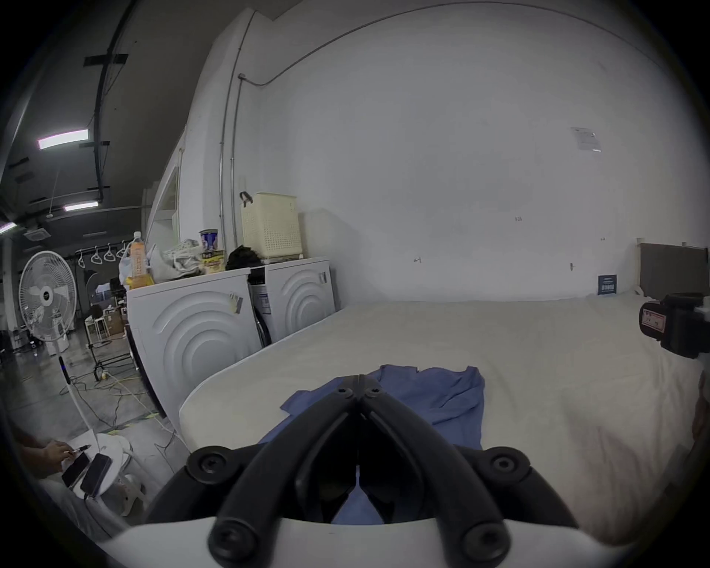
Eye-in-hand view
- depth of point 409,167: 47.1 inches
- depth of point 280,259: 54.9 inches
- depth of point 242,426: 14.1 inches
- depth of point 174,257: 29.5 inches
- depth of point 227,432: 13.0 inches
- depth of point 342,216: 59.2 inches
